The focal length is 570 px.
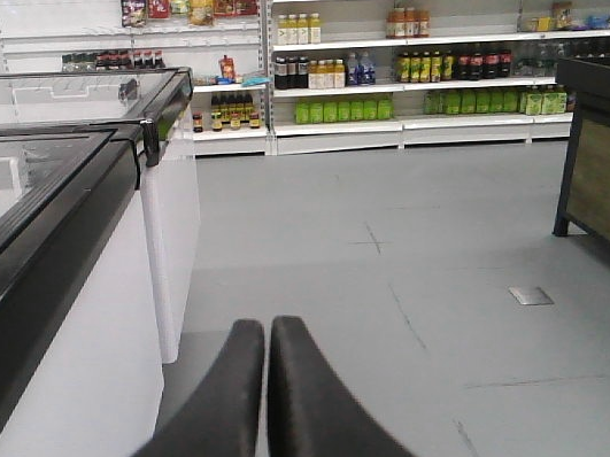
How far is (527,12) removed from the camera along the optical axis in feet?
13.219

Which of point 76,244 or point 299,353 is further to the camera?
point 76,244

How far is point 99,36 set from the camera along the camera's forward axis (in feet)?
12.520

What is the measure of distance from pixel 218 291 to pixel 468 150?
2398 mm

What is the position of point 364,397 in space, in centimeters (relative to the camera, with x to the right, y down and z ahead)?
(15.9, 45.4, 155.3)

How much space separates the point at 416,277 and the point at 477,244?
1.433 feet

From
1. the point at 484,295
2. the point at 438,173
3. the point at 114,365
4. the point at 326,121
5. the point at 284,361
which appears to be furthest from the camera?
the point at 326,121

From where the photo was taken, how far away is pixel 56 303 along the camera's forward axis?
0.487m

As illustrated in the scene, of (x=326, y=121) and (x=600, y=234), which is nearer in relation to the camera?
(x=600, y=234)

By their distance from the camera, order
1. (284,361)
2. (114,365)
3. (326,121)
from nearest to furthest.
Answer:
(284,361) < (114,365) < (326,121)

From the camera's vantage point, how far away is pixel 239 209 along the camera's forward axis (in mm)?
2929

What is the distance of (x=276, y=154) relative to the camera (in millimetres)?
3902

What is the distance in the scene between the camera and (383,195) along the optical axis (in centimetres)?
308.6

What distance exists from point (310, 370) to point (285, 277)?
6.949ft

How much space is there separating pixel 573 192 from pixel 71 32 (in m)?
3.245

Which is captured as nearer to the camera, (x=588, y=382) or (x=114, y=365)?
(x=114, y=365)

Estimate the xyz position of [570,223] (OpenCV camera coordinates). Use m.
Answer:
(1.159, -0.024, 2.582)

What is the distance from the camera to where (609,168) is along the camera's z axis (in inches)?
84.99

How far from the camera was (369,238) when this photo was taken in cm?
254.9

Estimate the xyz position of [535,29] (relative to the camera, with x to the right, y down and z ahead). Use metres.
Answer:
(1.592, -1.382, 4.027)

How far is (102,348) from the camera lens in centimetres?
67.7

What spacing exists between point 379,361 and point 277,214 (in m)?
1.283

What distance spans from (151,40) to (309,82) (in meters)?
1.137
